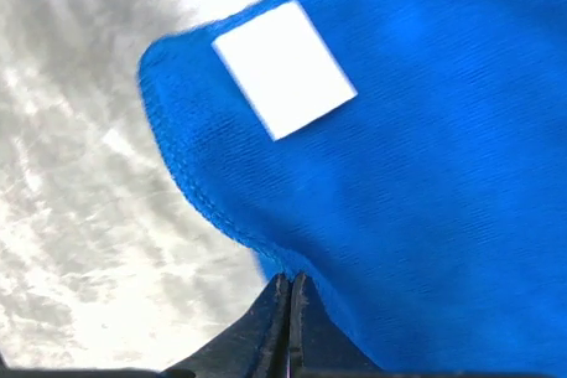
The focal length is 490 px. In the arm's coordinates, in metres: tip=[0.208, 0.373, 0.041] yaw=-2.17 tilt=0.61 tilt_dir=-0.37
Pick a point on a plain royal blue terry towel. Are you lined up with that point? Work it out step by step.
Plain royal blue terry towel: pixel (488, 215)
Spot straight below the gripper: (301, 267)
Offset right in the image ≈ 0.059 m
Offset up in the image ≈ 0.020 m
Image right, in the arm's axes = (cos(yaw), sin(yaw)) = (cos(-2.17), sin(-2.17)) = (-0.564, -0.826)
Image up, in the arm's axes = (-sin(yaw), cos(yaw)) = (0.826, -0.564)
Move = offset right × image right + offset up × image up = 0.059 × (-0.564, -0.826) + 0.020 × (0.826, -0.564) = (-0.017, -0.060) m
New position = tip + move = (0.208, 0.373) + (-0.017, -0.060) = (0.191, 0.313) m
Distance to move = √((-0.017)² + (-0.060)²) = 0.062 m
Lined up (within 0.02 m)? 0.062 ≥ 0.02, so no
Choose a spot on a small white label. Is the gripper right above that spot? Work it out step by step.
Small white label: pixel (276, 55)
Spot straight below the gripper: (301, 267)
Offset right in the image ≈ -0.007 m
Offset up in the image ≈ 0.068 m
Image right, in the arm's axes = (cos(yaw), sin(yaw)) = (cos(-2.17), sin(-2.17)) = (-0.564, -0.826)
Image up, in the arm's axes = (-sin(yaw), cos(yaw)) = (0.826, -0.564)
Move = offset right × image right + offset up × image up = -0.007 × (-0.564, -0.826) + 0.068 × (0.826, -0.564) = (0.060, -0.033) m
New position = tip + move = (0.208, 0.373) + (0.060, -0.033) = (0.268, 0.340) m
Distance to move = √(0.060² + (-0.033)²) = 0.068 m
Lined up (within 0.02 m)? 0.068 ≥ 0.02, so no
